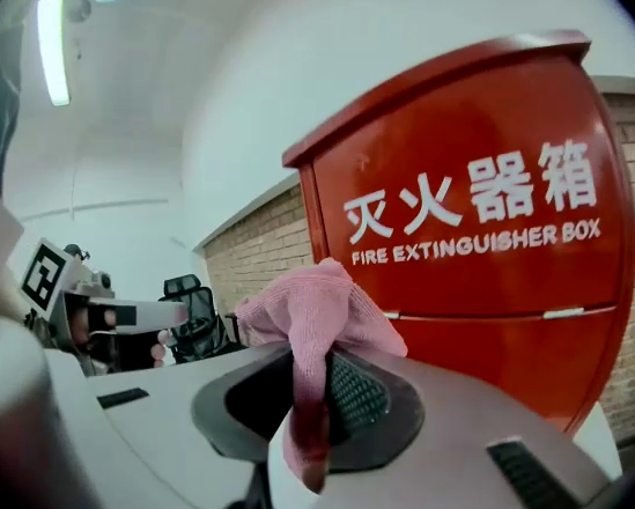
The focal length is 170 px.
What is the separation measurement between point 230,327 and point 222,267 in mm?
601

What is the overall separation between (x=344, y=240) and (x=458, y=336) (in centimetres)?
14.4

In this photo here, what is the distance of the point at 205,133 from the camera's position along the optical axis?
44.08 inches

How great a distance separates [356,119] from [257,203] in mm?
808

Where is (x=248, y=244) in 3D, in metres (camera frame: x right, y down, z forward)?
(-0.493, -0.070, 1.188)

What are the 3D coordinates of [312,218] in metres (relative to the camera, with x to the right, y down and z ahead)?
(-0.006, -0.045, 0.213)

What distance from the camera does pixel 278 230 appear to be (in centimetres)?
94.4

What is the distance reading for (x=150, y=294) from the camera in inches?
61.66

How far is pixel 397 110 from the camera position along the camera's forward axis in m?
0.122

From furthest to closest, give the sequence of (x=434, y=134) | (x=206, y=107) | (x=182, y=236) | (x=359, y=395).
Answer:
1. (x=182, y=236)
2. (x=206, y=107)
3. (x=434, y=134)
4. (x=359, y=395)

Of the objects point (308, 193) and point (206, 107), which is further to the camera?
point (206, 107)

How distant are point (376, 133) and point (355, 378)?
0.617 ft

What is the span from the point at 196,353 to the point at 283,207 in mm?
1386

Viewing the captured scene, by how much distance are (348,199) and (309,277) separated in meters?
0.112

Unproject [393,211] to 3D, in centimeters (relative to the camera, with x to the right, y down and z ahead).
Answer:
(6.8, -3.8, 14.6)

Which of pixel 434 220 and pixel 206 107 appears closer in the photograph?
pixel 434 220

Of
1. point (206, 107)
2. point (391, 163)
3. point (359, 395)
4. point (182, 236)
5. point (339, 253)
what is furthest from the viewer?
point (182, 236)

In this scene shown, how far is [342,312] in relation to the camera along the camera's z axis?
0.092 meters

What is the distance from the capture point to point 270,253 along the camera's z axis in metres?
1.027

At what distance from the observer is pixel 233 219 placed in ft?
3.412

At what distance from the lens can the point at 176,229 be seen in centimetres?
182.7

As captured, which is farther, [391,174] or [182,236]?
[182,236]

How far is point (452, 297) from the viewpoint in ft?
0.405
